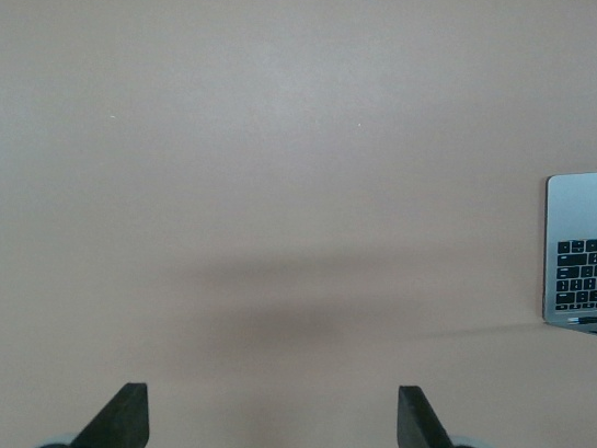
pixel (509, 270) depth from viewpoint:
59cm.
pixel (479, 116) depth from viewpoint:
56cm.
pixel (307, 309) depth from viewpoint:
61cm.
